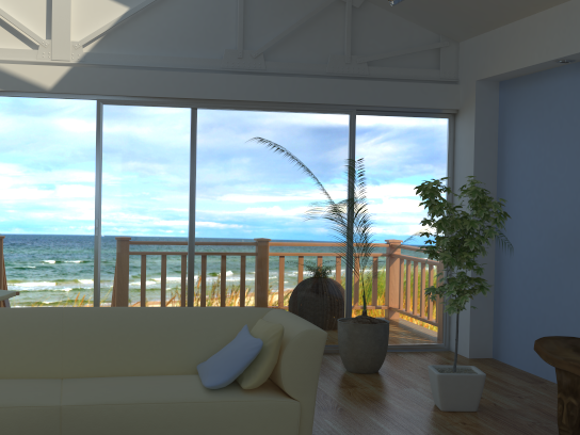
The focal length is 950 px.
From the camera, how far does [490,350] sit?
758 cm

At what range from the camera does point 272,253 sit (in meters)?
7.53

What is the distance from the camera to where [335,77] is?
7638 millimetres

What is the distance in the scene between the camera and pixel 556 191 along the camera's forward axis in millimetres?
6638

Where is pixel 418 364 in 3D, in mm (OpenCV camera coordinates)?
(979, 1118, 7236)

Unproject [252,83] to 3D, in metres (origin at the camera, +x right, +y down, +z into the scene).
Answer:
(-0.30, -1.05, 7.39)

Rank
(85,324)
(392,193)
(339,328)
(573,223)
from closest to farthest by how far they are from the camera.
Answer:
1. (85,324)
2. (573,223)
3. (339,328)
4. (392,193)

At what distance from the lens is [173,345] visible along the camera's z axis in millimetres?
4875

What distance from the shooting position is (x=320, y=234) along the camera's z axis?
7620 mm

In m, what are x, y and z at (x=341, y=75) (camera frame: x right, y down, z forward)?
(0.41, -1.14, 7.60)

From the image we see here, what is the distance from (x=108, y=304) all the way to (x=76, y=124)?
6855mm

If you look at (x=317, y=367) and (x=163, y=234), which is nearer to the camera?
(x=317, y=367)

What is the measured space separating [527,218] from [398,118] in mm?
1406

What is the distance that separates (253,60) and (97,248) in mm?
1905

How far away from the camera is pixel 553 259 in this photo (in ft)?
21.8

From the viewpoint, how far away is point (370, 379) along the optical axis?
6596 millimetres

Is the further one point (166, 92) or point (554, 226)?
point (166, 92)

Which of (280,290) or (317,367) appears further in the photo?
(280,290)

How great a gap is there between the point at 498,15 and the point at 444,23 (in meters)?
0.71

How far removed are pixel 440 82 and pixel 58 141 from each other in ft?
24.0

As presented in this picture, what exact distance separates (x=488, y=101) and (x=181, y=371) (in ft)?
12.5

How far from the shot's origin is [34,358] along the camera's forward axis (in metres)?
4.70

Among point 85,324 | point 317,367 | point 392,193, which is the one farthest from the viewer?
point 392,193
